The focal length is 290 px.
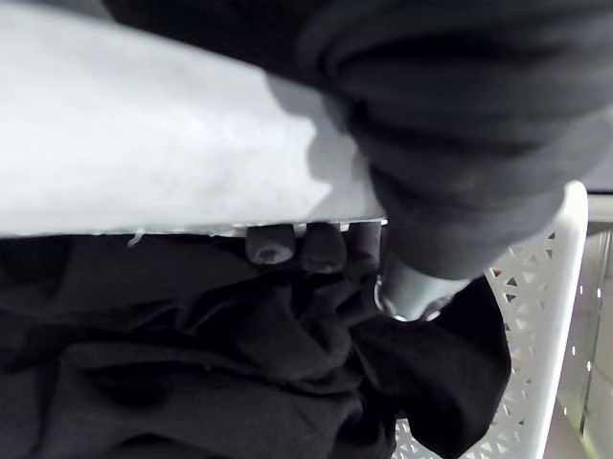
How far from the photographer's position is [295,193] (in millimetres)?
69

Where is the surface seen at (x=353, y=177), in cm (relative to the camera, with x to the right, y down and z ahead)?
(1.0, -1.5, 7.3)

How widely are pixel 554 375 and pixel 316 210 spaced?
0.500ft

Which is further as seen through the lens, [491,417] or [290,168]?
[491,417]

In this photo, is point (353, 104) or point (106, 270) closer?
point (353, 104)

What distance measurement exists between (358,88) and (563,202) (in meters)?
0.05

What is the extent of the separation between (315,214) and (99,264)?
6.3cm

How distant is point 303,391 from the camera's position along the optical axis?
0.11 m

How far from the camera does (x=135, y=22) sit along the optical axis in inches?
2.02

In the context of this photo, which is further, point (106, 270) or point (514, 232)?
point (106, 270)

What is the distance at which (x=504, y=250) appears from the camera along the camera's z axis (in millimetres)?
67

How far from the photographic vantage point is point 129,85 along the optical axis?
4.6 cm

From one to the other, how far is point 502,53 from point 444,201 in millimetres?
25

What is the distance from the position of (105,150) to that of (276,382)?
8.9cm

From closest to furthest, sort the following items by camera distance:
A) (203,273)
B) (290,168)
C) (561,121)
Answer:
(561,121) < (290,168) < (203,273)

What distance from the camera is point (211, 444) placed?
93 mm

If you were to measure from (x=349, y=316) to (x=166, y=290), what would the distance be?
6.6cm

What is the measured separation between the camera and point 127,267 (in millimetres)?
85

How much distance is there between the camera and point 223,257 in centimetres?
9.5

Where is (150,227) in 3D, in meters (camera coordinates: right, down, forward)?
(-0.035, -0.002, 0.061)

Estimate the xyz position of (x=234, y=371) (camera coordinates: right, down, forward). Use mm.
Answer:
(-28, 46, 101)

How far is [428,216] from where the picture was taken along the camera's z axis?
60mm

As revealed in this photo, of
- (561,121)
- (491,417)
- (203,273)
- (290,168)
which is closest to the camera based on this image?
(561,121)
